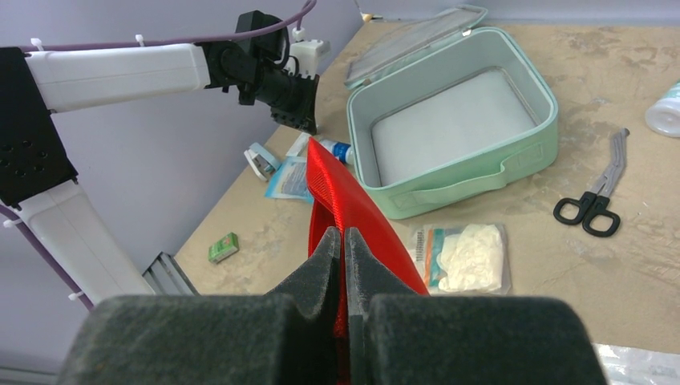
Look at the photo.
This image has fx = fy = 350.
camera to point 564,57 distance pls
51.5cm

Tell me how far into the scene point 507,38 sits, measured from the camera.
47.4cm

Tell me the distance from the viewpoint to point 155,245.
72.7cm

